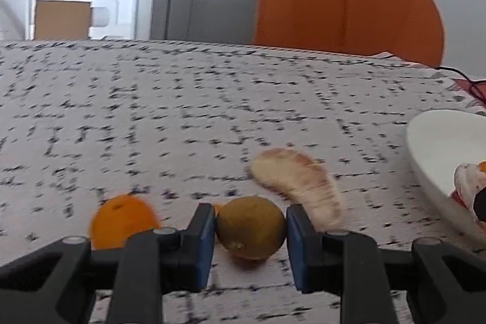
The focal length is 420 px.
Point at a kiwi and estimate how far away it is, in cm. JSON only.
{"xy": [249, 222], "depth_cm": 13.3}
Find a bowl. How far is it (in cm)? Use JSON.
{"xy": [441, 139], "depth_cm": 37.5}
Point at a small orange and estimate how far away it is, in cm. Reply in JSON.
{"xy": [122, 217], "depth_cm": 21.5}
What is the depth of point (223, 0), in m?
1.739
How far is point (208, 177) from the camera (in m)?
0.306
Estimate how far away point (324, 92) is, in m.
0.465
